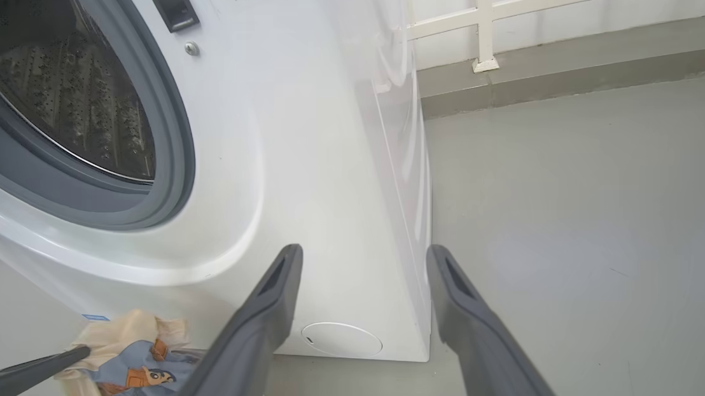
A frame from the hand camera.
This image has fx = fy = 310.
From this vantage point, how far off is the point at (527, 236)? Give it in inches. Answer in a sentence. The point at (527, 236) has a depth from the camera of 20.7 in.
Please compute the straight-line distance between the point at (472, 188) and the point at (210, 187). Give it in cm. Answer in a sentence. distance from the point at (472, 188) to the point at (210, 187) is roughly 53.7 cm
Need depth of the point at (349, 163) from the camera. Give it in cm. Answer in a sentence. The distance between the lens and the point at (349, 163) is 20.5 cm.
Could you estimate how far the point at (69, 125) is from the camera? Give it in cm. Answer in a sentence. The depth of the point at (69, 125) is 48.3 cm.
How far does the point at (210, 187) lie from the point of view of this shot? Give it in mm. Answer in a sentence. The point at (210, 187) appears at a camera distance of 275 mm.
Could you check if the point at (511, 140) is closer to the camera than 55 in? Yes
